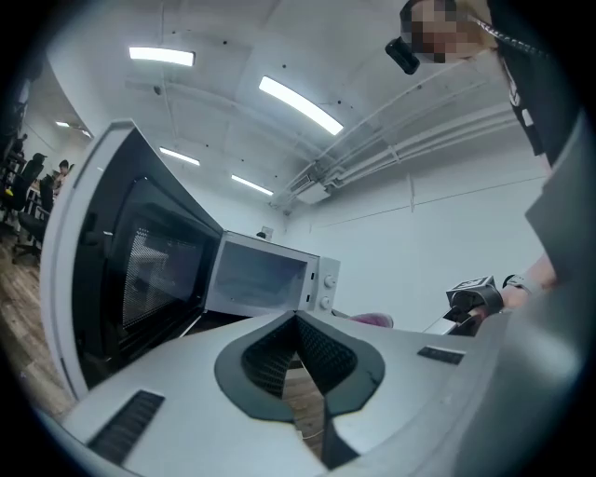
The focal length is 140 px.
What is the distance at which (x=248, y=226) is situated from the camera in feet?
14.92

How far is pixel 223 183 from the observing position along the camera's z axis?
4167 millimetres

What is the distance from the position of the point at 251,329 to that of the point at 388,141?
127.24 inches

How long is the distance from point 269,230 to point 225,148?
2.89m

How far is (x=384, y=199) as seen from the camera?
2.20 m

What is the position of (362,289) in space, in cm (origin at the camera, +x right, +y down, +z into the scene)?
(99.4, 78.3, 200.9)

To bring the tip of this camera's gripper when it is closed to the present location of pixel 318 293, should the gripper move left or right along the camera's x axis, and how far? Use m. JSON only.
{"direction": "right", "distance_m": 0.057}

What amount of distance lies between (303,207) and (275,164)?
171.1 cm

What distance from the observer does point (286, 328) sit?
0.09 m

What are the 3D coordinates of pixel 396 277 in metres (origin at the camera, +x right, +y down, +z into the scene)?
(1.320, 0.518, 1.650)

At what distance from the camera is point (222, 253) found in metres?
0.38

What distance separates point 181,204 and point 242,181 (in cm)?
409.3

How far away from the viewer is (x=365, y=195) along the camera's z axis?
260.4 cm

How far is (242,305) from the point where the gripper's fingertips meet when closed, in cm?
35.8

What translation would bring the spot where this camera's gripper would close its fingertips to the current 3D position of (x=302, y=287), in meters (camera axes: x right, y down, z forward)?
(0.004, 0.115, 0.364)

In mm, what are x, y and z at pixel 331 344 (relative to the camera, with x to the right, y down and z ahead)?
(18, 56, 63)

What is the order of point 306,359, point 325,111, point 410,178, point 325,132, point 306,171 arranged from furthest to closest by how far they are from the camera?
point 306,171 > point 325,132 > point 410,178 > point 325,111 > point 306,359

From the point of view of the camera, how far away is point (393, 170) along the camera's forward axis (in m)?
2.17

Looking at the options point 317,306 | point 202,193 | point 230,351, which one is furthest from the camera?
point 202,193

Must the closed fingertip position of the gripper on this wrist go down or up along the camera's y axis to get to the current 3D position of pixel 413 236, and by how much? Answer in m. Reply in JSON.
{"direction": "up", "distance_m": 0.093}

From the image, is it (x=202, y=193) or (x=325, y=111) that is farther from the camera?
(x=202, y=193)

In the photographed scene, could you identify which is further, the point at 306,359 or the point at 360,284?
the point at 360,284

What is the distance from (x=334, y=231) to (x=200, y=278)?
9.584 ft

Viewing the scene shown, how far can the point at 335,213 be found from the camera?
3.19m

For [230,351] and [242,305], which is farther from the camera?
[242,305]

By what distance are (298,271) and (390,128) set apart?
284.3 centimetres

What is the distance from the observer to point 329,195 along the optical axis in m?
3.36
